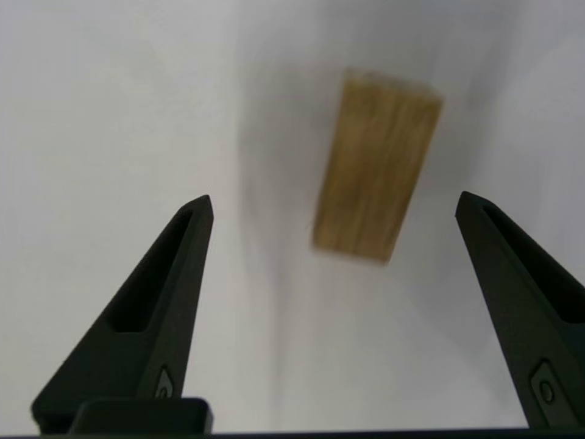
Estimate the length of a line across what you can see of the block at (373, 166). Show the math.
Real span ≈ 2.8 cm
Endpoints: (329, 156), (418, 177)
Apparent span = √((418 − 329)² + (177 − 156)²) = 91 px
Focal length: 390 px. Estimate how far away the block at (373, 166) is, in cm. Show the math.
Distance from the camera = focal length × real span / apparent span = 390 × 2.8 / 91 = 12.0 cm
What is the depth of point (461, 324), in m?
0.186
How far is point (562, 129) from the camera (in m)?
0.140
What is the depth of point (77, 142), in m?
0.154
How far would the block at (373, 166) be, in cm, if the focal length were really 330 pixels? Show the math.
Distance from the camera = focal length × real span / apparent span = 330 × 2.8 / 91 = 10.2 cm
